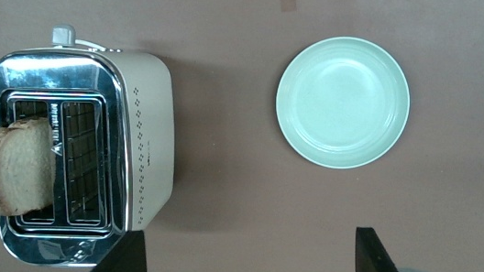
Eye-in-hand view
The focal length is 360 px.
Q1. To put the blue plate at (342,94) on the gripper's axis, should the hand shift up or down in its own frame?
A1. up

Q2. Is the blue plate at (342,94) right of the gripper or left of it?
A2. right

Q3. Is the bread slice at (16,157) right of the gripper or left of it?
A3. left

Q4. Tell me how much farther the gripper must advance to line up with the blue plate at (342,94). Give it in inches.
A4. roughly 15.2 in

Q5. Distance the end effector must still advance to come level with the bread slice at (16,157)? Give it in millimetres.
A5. roughly 197 mm

